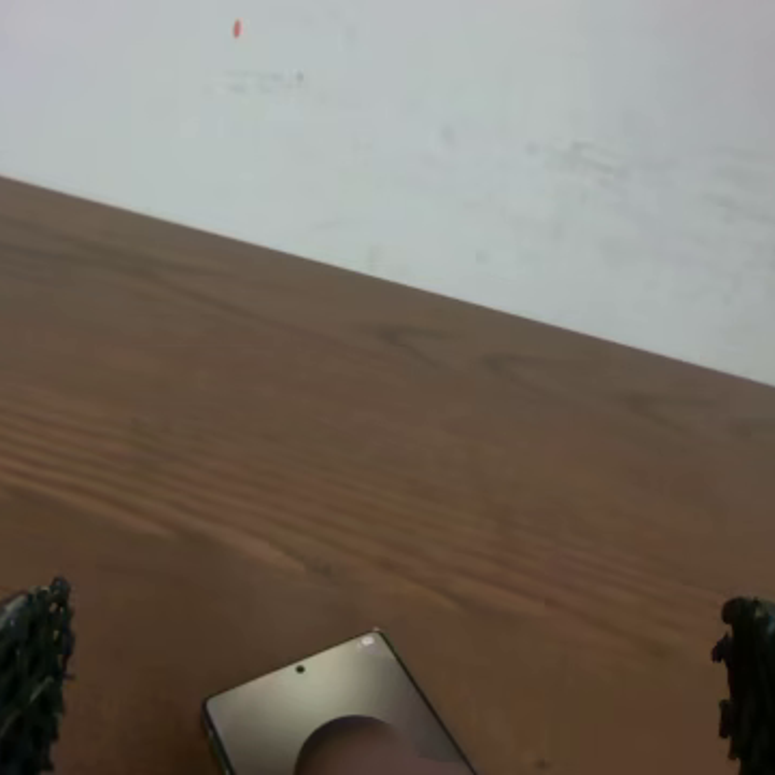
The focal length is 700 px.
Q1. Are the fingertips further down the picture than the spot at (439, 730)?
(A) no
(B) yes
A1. (A)

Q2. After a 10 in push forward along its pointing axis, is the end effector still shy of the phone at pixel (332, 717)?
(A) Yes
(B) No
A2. (B)

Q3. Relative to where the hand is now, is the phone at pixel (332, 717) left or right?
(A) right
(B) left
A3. (B)

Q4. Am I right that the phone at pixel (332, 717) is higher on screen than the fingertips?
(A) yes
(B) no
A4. (B)

